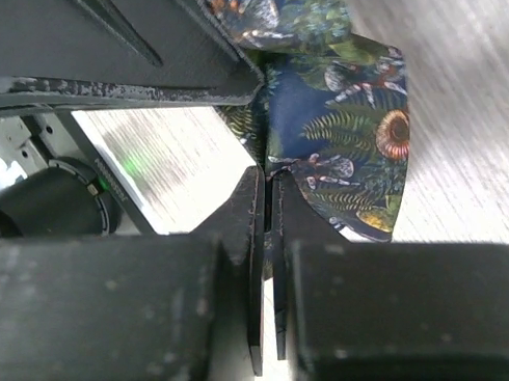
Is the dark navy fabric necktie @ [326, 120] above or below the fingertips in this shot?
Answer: above
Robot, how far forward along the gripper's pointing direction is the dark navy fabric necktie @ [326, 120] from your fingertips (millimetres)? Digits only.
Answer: 8
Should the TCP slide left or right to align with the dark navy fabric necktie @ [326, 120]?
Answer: right
